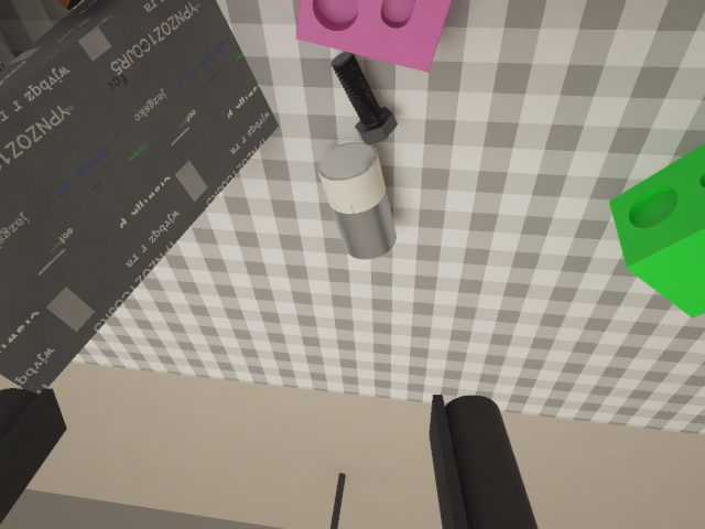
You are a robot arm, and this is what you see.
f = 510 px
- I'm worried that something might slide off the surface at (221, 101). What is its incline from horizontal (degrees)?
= 70
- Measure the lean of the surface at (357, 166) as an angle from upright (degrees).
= 0
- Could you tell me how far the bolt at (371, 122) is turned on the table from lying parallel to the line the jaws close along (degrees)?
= 64
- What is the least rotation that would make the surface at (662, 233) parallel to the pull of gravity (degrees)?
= 0
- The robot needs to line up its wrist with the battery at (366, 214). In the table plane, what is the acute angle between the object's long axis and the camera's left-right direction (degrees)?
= 77
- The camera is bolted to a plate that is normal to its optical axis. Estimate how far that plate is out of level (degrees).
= 50
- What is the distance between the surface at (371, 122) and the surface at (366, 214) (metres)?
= 0.05
